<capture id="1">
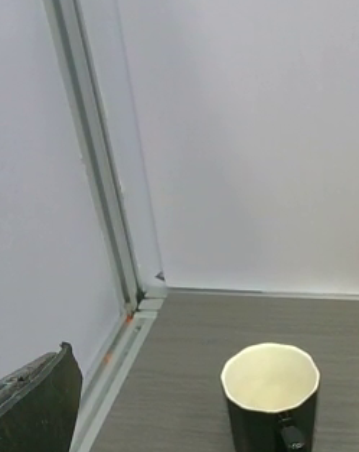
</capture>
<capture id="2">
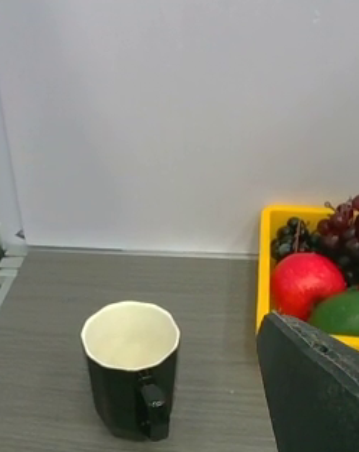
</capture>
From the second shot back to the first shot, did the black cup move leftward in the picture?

No

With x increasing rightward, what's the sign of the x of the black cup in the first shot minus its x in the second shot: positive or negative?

Positive

